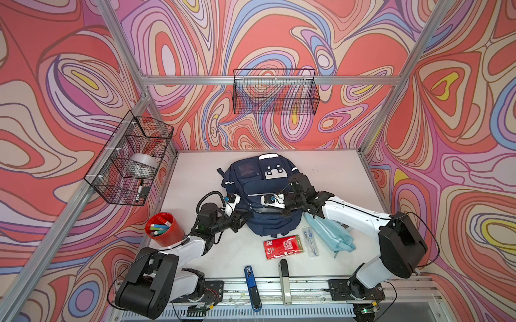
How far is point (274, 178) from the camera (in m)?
0.988
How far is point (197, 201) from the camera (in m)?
0.652
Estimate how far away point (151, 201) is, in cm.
101.5
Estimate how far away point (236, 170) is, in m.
1.024
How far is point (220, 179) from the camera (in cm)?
109.9
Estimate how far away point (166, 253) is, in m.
0.472
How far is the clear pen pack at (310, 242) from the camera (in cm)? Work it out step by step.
Edge pixels: (307, 228), (314, 257)
Actual size ≈ 12.4 cm
Size in pixels = sqrt((314 - 307)^2 + (257 - 228)^2) = 30 px
Focal length ≈ 200 px
Depth = focal length * actual size / size in pixels = 200 * 12.4 / 30 = 82.7 cm
